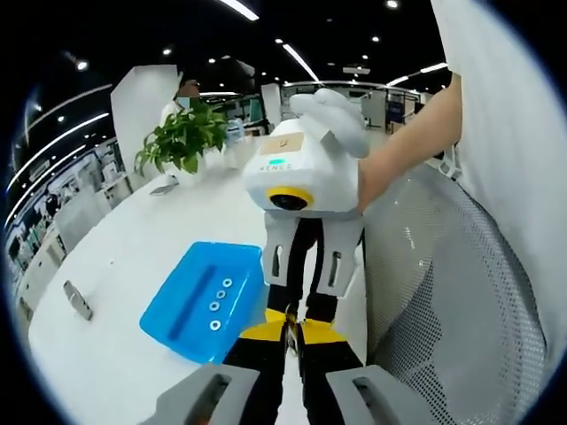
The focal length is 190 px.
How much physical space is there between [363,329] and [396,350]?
53mm

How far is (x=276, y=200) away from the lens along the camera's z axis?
0.106 meters

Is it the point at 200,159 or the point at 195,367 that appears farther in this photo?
the point at 200,159

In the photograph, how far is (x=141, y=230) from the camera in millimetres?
425

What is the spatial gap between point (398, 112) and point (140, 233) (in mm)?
5284

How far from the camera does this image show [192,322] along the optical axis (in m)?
0.207

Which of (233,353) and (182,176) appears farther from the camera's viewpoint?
(182,176)

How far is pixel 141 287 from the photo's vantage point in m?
0.258

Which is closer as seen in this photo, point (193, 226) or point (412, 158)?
point (412, 158)

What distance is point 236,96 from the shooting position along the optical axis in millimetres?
3724

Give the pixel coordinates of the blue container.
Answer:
(177,312)

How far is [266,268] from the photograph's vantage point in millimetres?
159

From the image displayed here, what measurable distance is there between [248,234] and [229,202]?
17.7 centimetres

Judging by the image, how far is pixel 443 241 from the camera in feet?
0.598

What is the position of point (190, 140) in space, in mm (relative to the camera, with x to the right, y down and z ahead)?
(-354, -307, 511)

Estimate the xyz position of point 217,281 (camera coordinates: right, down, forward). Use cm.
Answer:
(-12.0, 8.0, 27.0)

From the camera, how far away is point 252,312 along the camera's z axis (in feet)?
0.745

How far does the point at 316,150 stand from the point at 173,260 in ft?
1.166
